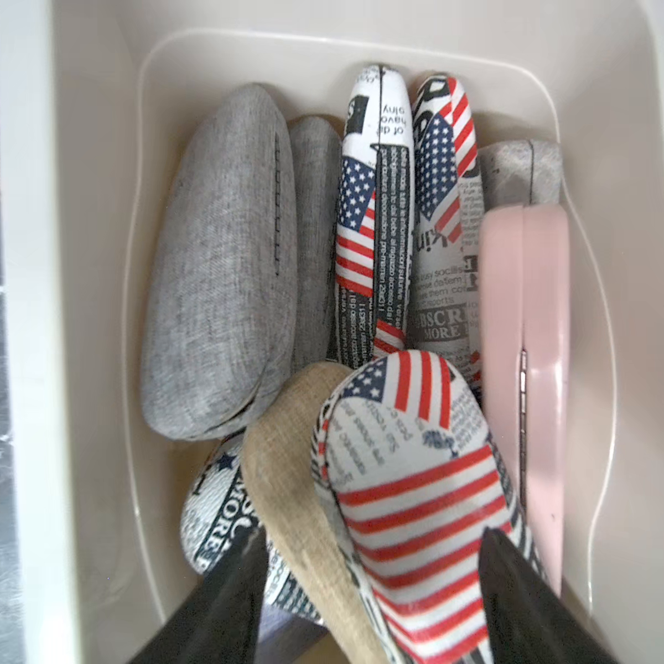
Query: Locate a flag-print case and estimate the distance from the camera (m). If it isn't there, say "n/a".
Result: (x=413, y=505), 0.105 m
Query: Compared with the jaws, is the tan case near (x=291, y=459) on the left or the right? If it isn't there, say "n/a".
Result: left
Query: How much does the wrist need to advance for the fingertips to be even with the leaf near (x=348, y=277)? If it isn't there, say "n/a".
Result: n/a
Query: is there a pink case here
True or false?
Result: true
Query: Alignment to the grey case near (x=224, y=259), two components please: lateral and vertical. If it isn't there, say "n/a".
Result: left by 0.051 m, then up by 0.054 m
